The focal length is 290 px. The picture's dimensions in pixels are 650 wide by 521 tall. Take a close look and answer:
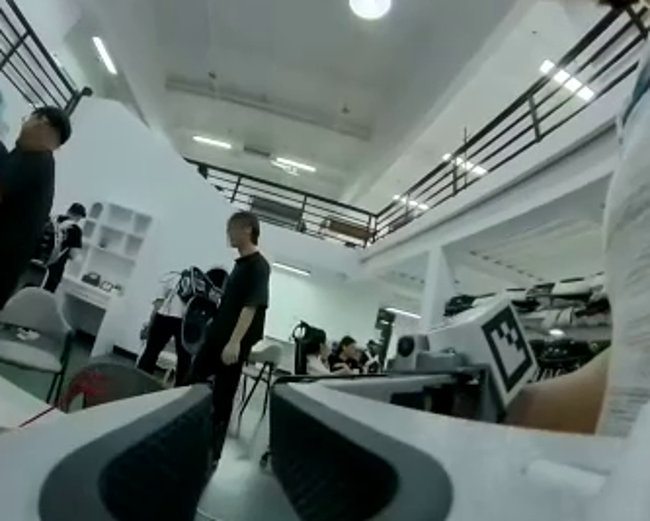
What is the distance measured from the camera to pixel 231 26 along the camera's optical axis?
3596 mm

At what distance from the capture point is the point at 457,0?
2903mm

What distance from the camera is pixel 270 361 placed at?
3.26m

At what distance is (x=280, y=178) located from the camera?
20.743 feet

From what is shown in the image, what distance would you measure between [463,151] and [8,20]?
5969 mm

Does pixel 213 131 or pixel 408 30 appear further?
pixel 213 131

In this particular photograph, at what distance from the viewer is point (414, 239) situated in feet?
13.14

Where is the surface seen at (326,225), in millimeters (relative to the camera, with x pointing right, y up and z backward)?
(48, 653, -5540)

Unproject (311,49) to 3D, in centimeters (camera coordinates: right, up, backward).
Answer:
(-5.7, 320.7, -394.5)

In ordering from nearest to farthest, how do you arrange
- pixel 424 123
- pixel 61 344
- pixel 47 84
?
pixel 61 344 < pixel 47 84 < pixel 424 123

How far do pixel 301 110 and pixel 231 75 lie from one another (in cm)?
144.4

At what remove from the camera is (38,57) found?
2239 mm

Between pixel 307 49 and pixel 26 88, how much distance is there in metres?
4.22

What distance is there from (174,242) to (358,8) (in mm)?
3819

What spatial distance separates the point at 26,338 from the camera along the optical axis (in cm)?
185.3

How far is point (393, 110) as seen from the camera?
4.83 m

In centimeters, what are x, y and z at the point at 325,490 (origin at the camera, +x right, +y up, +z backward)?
(0.4, -7.2, -8.2)

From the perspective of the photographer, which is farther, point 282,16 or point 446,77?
point 446,77

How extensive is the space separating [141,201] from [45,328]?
8.296 ft

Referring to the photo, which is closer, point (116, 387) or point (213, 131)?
point (116, 387)

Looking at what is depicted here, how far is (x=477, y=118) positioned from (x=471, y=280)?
2.45 metres

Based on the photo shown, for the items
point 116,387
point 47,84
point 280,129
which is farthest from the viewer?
point 280,129

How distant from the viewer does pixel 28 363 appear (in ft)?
3.19
